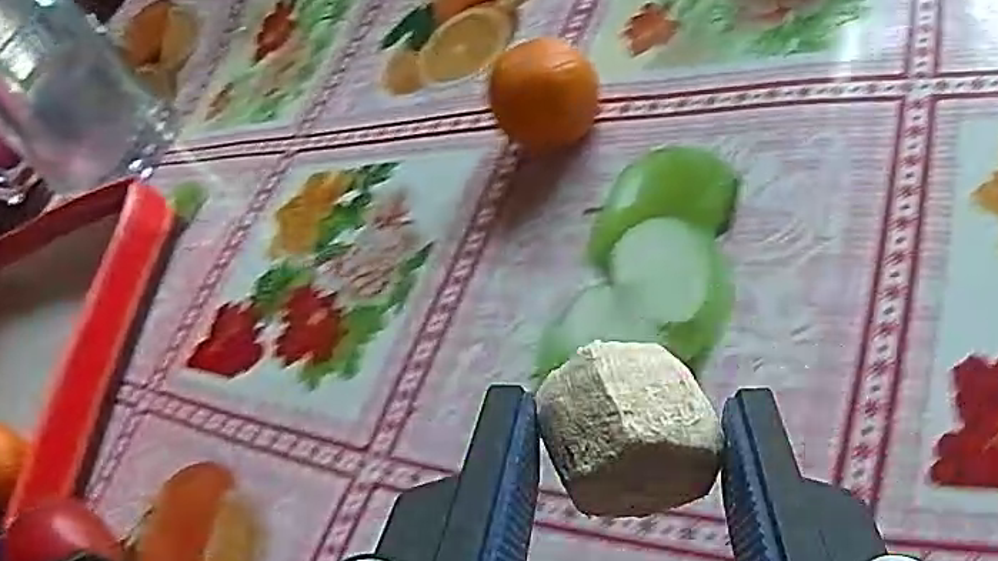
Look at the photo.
[request] The pale rough chunk seen at (627,424) is fixed. To meet it, should the orange seen at (540,83) go farther from the camera or closer to the camera? Reply with one of those two words.
[reply] closer
[request] Horizontally in the photo, is the path from the red-rimmed box seen at (64,289) to the pale rough chunk seen at (627,424) to the right or to the left?
[reply] right
[request] Look at the red-rimmed box seen at (64,289). Is the pale rough chunk seen at (627,424) closer to the camera than that, or farther?
[reply] closer
[request] right or left: where does the orange seen at (540,83) have to go to get to the red-rimmed box seen at (64,289)?
[reply] left
[request] Is the orange seen at (540,83) too wide for a 10mm grip?
[reply] Yes.
